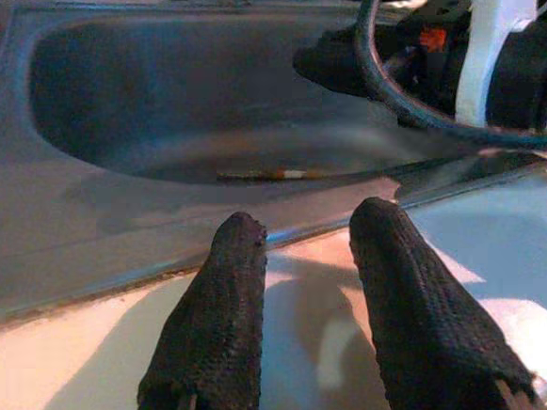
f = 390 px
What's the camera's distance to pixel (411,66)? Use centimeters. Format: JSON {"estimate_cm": 17.3}
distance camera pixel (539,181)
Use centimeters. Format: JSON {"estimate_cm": 17.0}
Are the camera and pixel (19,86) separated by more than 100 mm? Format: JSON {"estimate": true}
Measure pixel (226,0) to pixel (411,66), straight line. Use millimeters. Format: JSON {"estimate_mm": 369}
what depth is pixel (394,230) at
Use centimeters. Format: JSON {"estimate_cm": 8.1}
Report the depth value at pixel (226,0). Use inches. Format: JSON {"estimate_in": 18.4}
